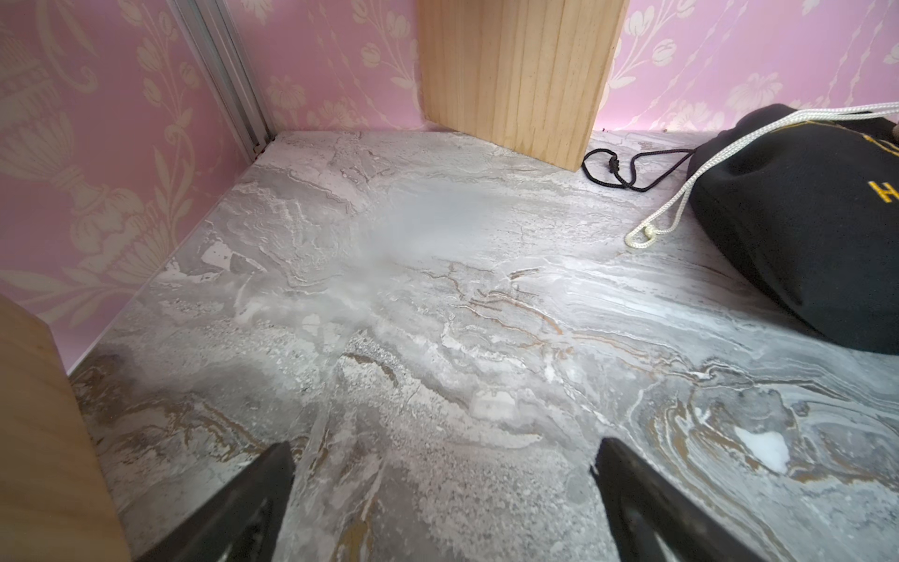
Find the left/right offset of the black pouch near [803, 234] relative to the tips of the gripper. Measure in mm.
Should be 170 mm right.

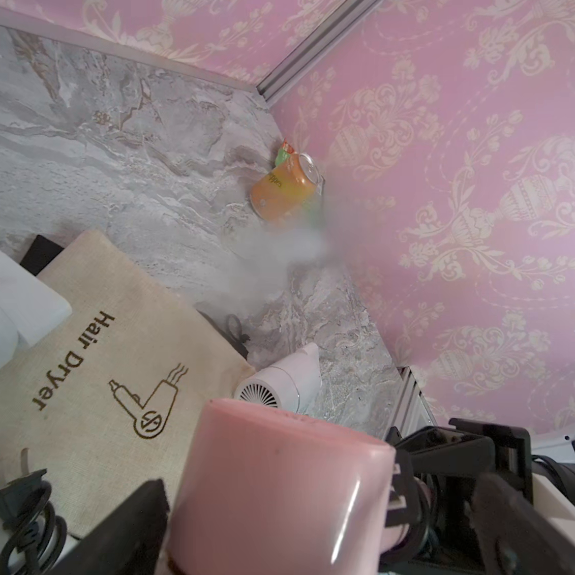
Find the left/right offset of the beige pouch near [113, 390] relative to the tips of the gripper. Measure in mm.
Should be 188 mm left.

